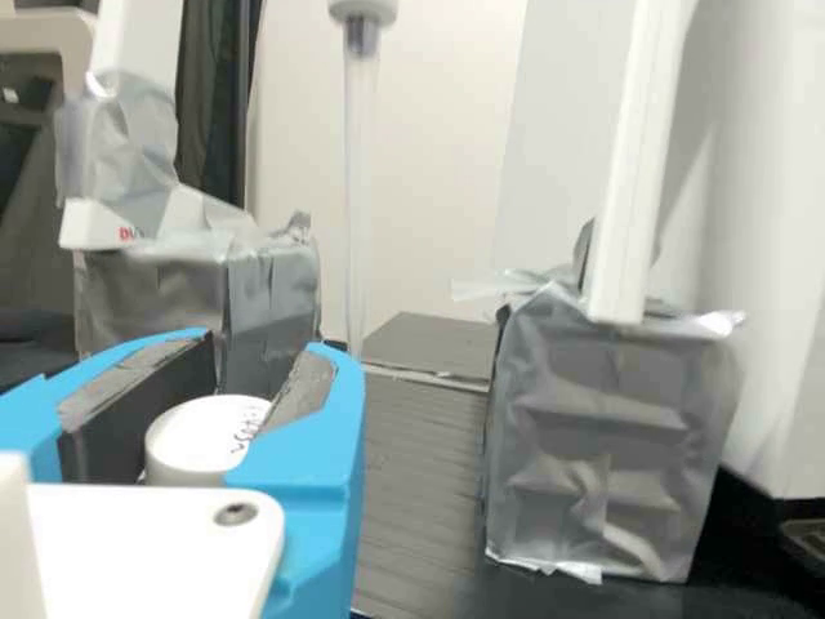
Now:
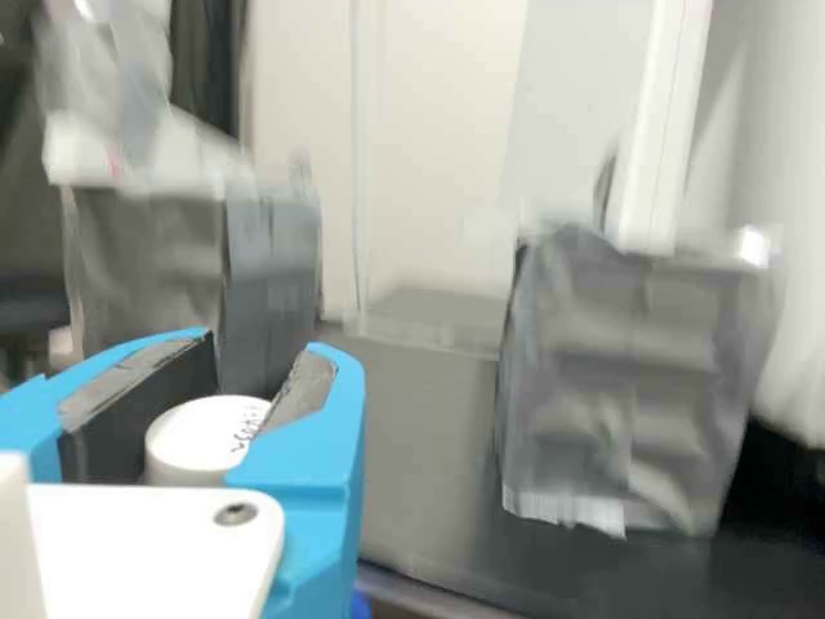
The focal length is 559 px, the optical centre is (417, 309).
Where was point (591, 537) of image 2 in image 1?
[568, 583]
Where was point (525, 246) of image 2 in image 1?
[507, 307]
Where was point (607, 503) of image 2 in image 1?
[586, 555]
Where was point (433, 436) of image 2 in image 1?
[423, 483]
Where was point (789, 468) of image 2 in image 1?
[760, 518]
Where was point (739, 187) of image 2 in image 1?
[708, 250]
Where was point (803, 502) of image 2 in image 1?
[775, 550]
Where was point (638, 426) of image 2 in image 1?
[613, 482]
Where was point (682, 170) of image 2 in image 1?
[647, 247]
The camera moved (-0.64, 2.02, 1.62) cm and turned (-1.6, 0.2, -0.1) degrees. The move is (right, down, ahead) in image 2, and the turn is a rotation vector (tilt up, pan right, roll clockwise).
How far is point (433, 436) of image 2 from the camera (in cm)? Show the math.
Match in image 1: (423, 483)
Lens distortion: small
Without the rotation = (423, 483) rotated by (1.6, -0.2, 0.1) degrees = (421, 466)
Shift in y = 466 - 436 = 30 px
Pixels from centre = 466 - 309 = 157 px
Depth = (focal length * move down - pixels from centre * move ahead) / shift = (559 * 2.02 - 157 * 1.62) / 30 = (1129.18 - 254.34) / 30 = 874.84 / 30 = 29.2 cm
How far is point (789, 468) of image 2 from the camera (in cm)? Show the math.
Match in image 1: (760, 518)
Lens distortion: small
Without the rotation = (760, 518) rotated by (1.6, -0.2, 0.1) degrees = (754, 501)
Shift in x = 754 - 789 = -35 px
Pixels from centre = 754 - 417 = 337 px
Depth = (focal length * move right - pixels from centre * move ahead) / shift = (559 * (-0.64) - 337 * 1.62) / (-35) = (-357.76 - 545.94) / (-35) = -903.7 / (-35) = 25.8 cm
